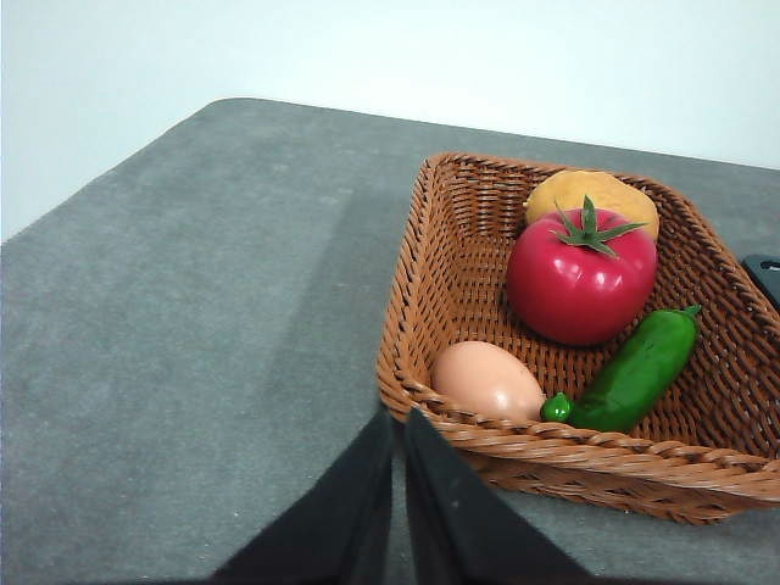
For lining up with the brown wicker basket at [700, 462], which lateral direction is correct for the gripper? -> right
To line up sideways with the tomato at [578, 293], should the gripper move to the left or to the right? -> right
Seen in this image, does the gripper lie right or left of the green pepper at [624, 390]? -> left
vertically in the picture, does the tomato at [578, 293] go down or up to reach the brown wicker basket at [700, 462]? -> down
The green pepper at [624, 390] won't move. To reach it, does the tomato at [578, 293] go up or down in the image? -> down
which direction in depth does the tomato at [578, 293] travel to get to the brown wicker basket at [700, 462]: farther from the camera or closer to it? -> closer
